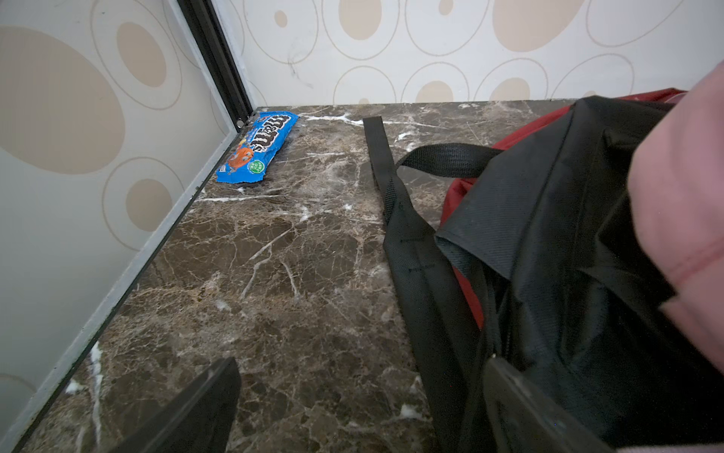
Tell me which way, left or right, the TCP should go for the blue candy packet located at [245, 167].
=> Left
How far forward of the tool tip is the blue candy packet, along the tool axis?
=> 21.6 cm
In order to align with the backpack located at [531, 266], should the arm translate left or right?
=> Right
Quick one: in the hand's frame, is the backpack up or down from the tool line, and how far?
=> Up 1.1 cm
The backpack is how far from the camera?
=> 13.2 cm
